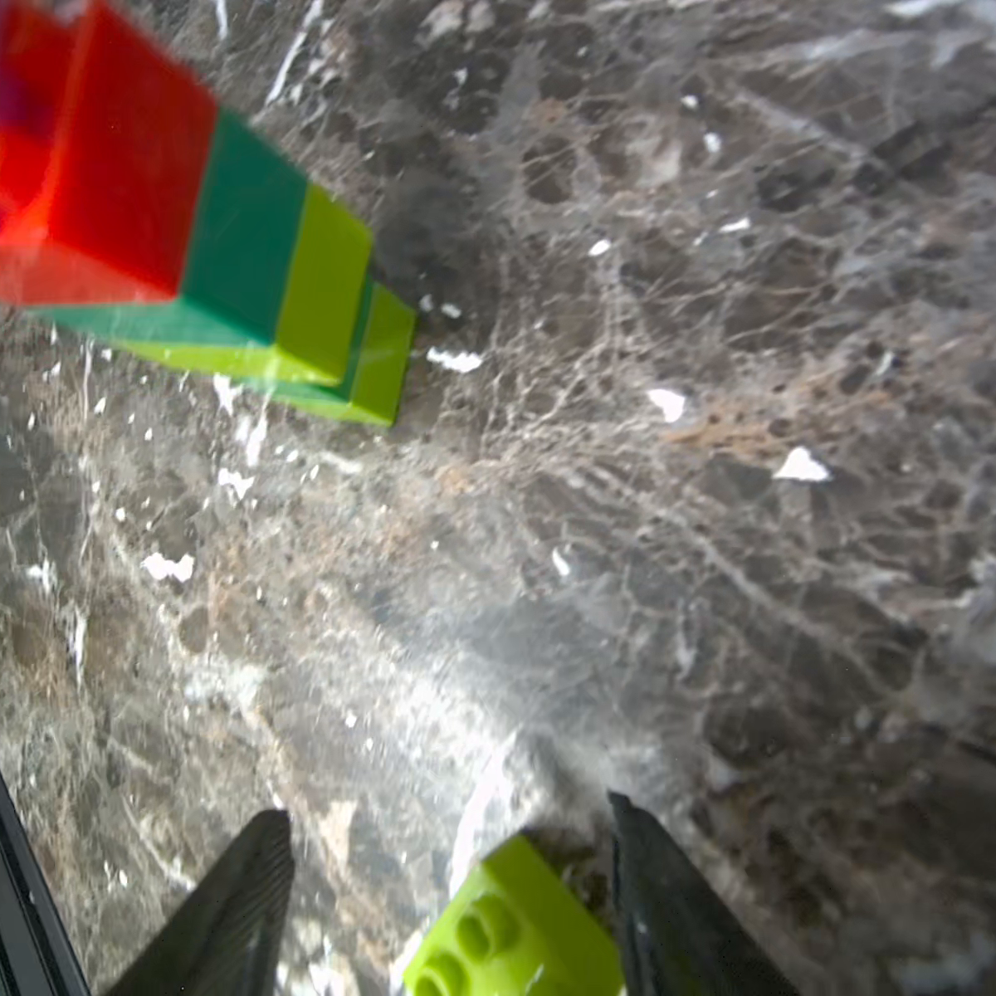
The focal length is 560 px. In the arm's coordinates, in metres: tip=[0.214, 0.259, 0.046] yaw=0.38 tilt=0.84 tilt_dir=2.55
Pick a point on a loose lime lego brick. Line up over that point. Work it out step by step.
Loose lime lego brick: pixel (514, 935)
Going straight down, the gripper lands at: (536, 783)
Offset right in the image ≈ 0.003 m
Offset up in the image ≈ -0.020 m
Image right, in the arm's axes = (cos(yaw), sin(yaw)) = (cos(0.38), sin(0.38)) = (0.929, 0.371)
Image up, in the arm's axes = (-sin(yaw), cos(yaw)) = (-0.371, 0.929)
Move = offset right × image right + offset up × image up = 0.003 × (0.929, 0.371) + (-0.020) × (-0.371, 0.929) = (0.010, -0.017) m
New position = tip + move = (0.214, 0.259) + (0.010, -0.017) = (0.224, 0.242) m
Length of the move = √(0.010² + (-0.017)²) = 0.01972 m
Lined up already (within 0.02 m)? 0.01972 < 0.02, so yes
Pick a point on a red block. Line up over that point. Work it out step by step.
Red block: pixel (138, 199)
Going straight down, the gripper lands at: (536, 783)
Offset right in the image ≈ -0.022 m
Offset up in the image ≈ 0.088 m
Image right, in the arm's axes = (cos(yaw), sin(yaw)) = (cos(0.38), sin(0.38)) = (0.929, 0.371)
Image up, in the arm's axes = (-sin(yaw), cos(yaw)) = (-0.371, 0.929)
Move = offset right × image right + offset up × image up = -0.022 × (0.929, 0.371) + 0.088 × (-0.371, 0.929) = (-0.053, 0.074) m
New position = tip + move = (0.214, 0.259) + (-0.053, 0.074) = (0.161, 0.333) m
Length of the move = √((-0.053)² + 0.074²) = 0.091 m
Lined up already (within 0.02 m)? 0.091 ≥ 0.02, so no
